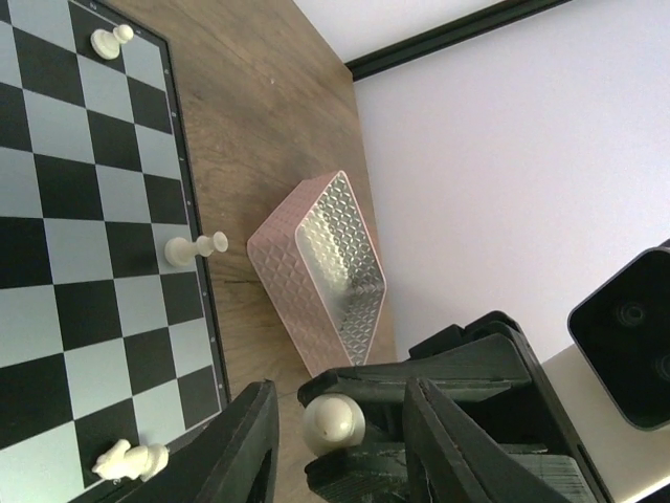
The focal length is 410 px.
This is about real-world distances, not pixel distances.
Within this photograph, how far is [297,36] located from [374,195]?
31.9cm

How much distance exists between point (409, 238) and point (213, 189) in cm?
48.3

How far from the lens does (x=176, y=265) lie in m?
0.258

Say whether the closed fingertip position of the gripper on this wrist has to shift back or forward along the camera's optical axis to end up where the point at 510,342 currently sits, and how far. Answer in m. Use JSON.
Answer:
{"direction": "forward", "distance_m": 0.053}

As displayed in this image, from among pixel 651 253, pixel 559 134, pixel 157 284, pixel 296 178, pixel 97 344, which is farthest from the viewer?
pixel 559 134

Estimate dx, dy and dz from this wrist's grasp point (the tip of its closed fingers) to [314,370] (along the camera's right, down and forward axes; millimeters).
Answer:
(-26, 82, 320)

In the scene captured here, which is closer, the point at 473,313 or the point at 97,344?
the point at 97,344

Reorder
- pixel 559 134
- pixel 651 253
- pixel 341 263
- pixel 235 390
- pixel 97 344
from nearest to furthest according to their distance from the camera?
pixel 651 253 < pixel 97 344 < pixel 235 390 < pixel 341 263 < pixel 559 134

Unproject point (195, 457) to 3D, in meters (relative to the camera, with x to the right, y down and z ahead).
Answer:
(-0.022, 0.030, 0.061)

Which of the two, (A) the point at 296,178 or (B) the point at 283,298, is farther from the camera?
(A) the point at 296,178

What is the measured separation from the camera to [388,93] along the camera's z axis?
0.798 meters

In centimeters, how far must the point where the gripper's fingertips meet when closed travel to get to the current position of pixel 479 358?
6.1

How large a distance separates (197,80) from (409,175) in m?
0.492

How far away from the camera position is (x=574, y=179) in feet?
2.169

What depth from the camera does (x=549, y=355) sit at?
0.657m

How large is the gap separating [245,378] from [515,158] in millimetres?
591

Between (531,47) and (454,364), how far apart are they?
29.70 inches

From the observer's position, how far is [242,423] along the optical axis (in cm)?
7.2

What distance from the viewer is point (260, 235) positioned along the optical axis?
0.368 meters

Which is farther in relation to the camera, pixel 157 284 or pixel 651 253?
pixel 157 284

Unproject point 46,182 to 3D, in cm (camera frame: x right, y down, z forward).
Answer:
(-14.1, -3.5, 19.5)

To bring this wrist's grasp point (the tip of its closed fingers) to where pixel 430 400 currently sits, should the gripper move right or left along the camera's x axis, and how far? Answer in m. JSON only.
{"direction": "right", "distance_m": 0.017}

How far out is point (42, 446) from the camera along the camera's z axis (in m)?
0.173

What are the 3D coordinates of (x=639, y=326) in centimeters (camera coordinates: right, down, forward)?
(9.3, 2.2, 12.6)

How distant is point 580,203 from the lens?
2.150ft

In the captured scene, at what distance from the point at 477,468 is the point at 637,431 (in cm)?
11.7

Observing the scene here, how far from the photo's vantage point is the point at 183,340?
0.255m
